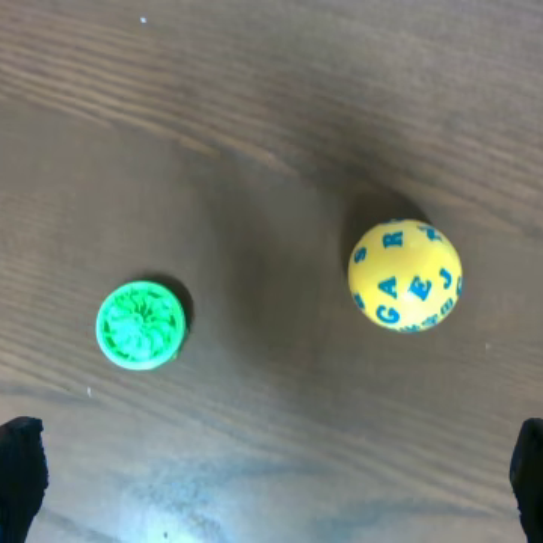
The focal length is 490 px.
Current distance from fingertips to the yellow lettered ball?
a. 26 cm
b. 19 cm
c. 37 cm
d. 13 cm
b. 19 cm
How far forward is the green disc toy, measured from the fingertips along where the gripper points?
a. 10 cm
b. 5 cm
c. 17 cm
c. 17 cm
Which way is the green disc toy from the gripper, left or right?
a. left
b. right
a. left
